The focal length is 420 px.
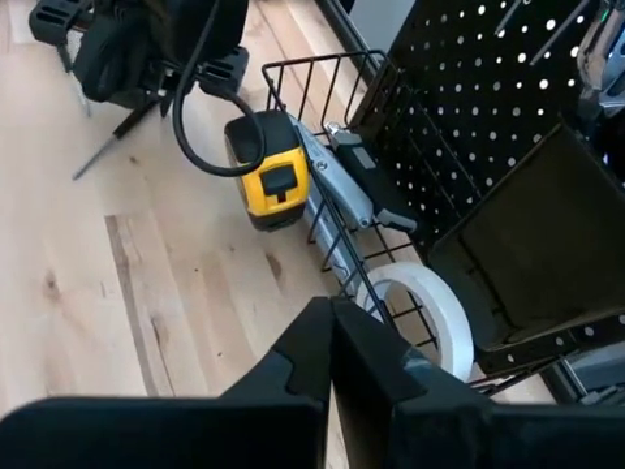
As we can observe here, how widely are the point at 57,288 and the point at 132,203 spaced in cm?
9.9

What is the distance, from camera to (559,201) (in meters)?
0.205

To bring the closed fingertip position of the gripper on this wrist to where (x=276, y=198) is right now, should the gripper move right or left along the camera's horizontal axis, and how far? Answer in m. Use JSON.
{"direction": "left", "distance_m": 0.030}

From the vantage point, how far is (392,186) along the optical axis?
0.416 metres

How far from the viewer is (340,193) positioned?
14.99 inches

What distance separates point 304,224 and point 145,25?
223 mm

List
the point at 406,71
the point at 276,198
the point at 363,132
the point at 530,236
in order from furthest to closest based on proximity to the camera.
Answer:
the point at 363,132, the point at 406,71, the point at 276,198, the point at 530,236

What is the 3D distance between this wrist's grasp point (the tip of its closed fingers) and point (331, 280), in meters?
0.300

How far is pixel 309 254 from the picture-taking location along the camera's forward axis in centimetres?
41.4

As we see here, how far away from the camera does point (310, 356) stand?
0.231ft

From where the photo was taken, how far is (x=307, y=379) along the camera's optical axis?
6.2 centimetres

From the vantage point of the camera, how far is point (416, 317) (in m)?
0.406

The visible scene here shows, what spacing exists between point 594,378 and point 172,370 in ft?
1.338

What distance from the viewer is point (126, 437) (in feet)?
0.110

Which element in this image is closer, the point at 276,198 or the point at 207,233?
the point at 276,198

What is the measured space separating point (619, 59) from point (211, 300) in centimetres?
30.8

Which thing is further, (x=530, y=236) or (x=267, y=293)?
(x=267, y=293)

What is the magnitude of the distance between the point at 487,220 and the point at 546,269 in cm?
4.2

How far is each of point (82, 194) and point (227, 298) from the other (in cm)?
16.3

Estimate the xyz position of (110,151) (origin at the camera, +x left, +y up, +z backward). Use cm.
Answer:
(19.8, 8.1, -39.9)

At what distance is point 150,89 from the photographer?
0.323 meters

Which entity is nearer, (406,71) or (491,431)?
(491,431)

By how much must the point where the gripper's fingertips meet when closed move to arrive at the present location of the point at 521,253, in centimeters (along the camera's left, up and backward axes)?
(-10.7, 0.9, -12.2)

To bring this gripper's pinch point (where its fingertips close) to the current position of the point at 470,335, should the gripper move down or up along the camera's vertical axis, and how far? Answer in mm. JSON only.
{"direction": "down", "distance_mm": 44}

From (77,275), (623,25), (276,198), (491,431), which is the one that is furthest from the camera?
(77,275)

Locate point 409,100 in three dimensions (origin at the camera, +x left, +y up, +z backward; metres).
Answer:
(-0.085, 0.119, -0.379)

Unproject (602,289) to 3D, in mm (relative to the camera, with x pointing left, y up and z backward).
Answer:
(-130, -25, -195)
